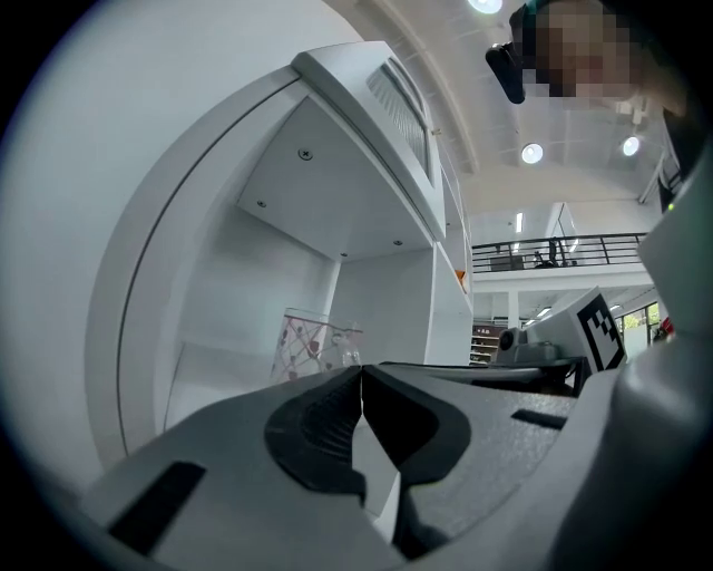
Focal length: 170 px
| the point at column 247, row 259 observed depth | 26.2 centimetres |
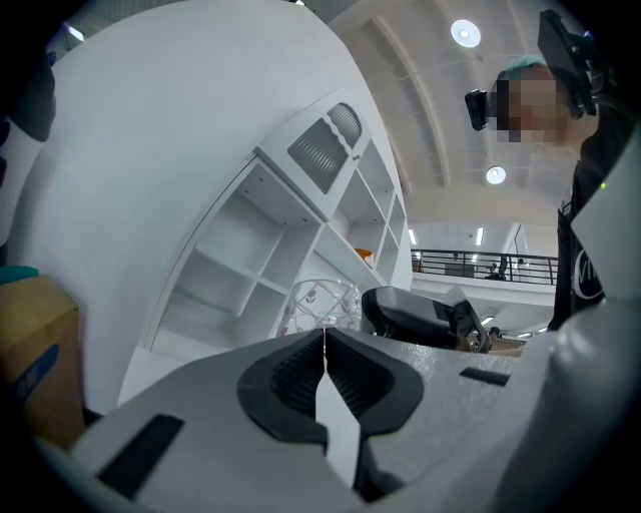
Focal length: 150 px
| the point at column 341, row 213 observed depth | 90.6 centimetres |
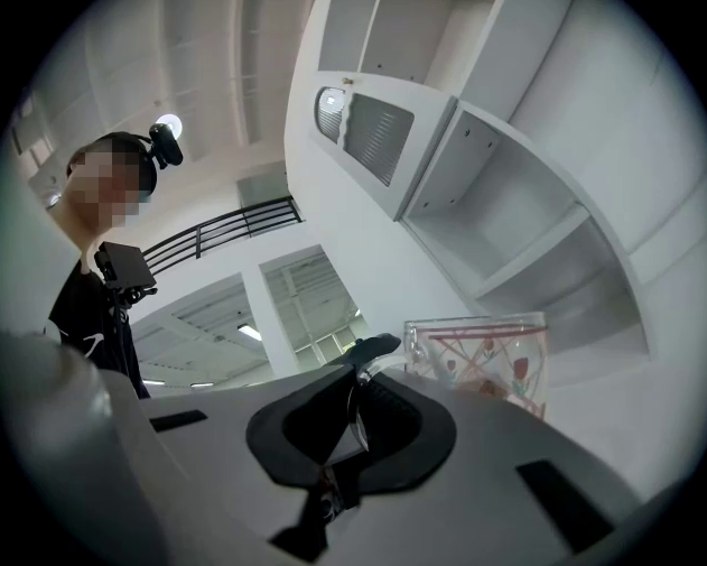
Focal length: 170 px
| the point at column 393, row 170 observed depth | 34.9 centimetres |
